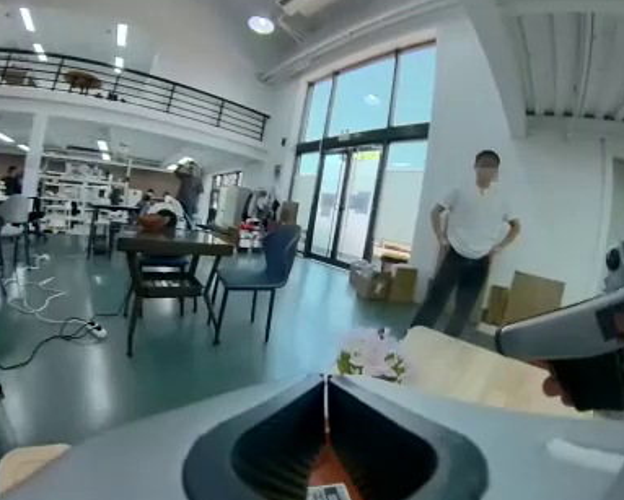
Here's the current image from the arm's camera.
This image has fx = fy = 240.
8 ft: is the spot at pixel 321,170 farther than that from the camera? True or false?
true
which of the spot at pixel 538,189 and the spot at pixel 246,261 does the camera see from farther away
the spot at pixel 246,261
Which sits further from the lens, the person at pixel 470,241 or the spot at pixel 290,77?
the spot at pixel 290,77
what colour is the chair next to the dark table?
dark blue
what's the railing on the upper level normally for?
It keeps people from falling off the edge of the upper floor.
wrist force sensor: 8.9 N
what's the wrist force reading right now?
The wrist force sensor reads 8.9 N.
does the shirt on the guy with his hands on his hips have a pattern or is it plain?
It looks plain, with no obvious pattern.
